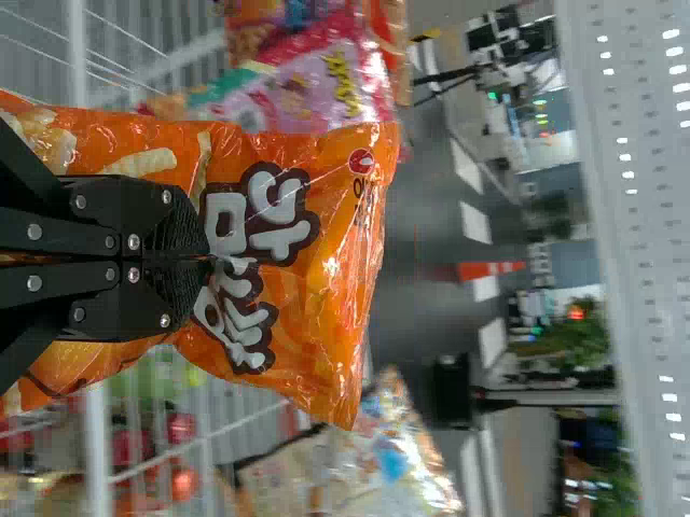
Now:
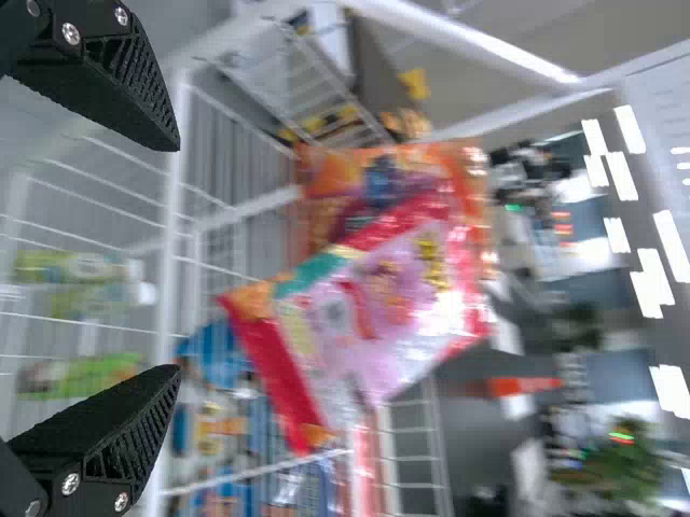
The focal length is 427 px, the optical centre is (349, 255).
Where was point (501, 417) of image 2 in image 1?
[469, 298]
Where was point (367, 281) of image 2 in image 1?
[277, 95]
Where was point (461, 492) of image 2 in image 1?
[428, 362]
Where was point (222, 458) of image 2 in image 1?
hidden
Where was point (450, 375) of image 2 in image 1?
[422, 259]
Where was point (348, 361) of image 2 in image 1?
hidden
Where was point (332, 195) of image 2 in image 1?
[255, 24]
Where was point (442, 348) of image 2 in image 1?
hidden
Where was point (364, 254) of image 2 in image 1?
[275, 69]
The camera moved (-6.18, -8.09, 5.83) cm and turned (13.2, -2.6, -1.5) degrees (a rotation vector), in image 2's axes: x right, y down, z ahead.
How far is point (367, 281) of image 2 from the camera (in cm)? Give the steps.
In image 1: (277, 95)
Lens distortion: small
Without the rotation = (277, 95) rotated by (-13.2, 2.6, 1.5) degrees = (303, 199)
Parallax in y = 199 - 281 = -82 px
Pixels from centre = 199 - 255 = -56 px
Depth = (focal length · move down - pixels from centre · move ahead) / parallax = (427 · (-8.09) - (-56) · 5.83) / (-82) = (-3454.43 - (-326.48)) / (-82) = -3127.95 / (-82) = 38.1 cm
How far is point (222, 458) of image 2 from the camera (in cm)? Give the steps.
In image 1: hidden, so can't triangulate
Depth by eye ≈ 44.4 cm
